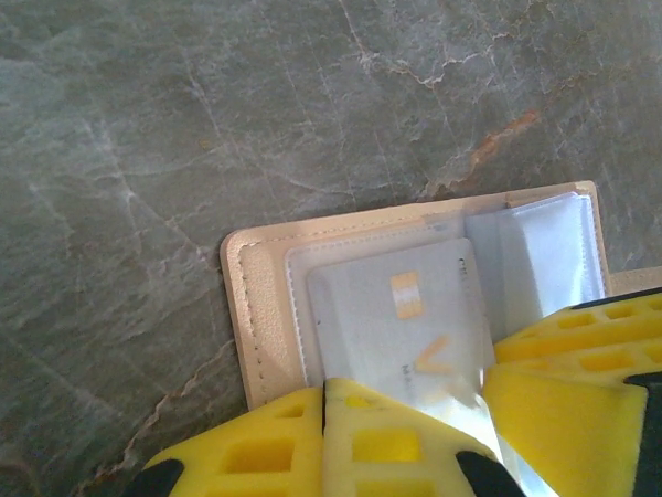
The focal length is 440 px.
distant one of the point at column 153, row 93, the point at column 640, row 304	point at column 640, row 304
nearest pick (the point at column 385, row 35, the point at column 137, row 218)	point at column 137, row 218
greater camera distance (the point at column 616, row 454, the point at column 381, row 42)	point at column 381, row 42
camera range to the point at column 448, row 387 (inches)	4.5
